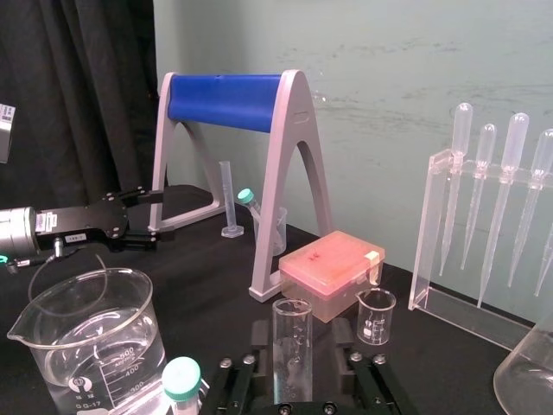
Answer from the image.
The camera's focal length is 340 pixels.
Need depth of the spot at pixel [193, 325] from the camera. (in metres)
0.404
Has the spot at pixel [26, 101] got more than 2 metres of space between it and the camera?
no
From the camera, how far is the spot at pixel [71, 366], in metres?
0.232
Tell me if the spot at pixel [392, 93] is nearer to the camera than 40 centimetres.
no
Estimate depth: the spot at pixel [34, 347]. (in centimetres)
22.5
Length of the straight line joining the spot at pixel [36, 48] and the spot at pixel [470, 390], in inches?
47.4
